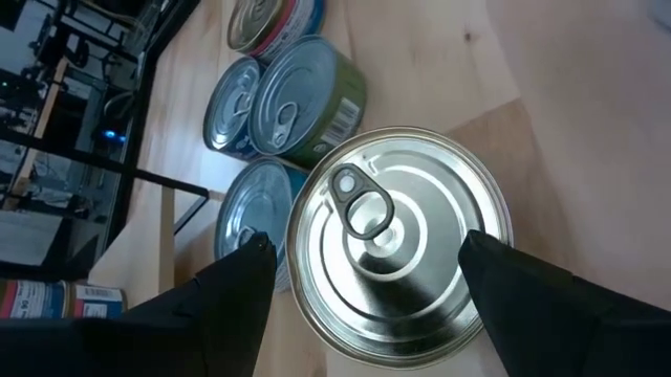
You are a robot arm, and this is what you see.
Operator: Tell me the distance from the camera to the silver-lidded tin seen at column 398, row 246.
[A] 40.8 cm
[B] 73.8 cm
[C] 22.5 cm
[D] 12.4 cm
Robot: D
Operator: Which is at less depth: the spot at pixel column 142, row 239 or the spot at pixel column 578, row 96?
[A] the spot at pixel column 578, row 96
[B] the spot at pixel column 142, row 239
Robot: A
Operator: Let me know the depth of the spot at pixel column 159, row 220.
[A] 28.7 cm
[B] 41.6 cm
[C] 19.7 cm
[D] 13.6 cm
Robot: A
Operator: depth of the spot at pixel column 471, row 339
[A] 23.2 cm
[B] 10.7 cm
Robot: B
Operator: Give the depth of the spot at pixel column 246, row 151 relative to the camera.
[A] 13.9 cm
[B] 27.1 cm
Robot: B
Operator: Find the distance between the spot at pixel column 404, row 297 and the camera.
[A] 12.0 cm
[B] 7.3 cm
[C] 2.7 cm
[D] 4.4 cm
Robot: A
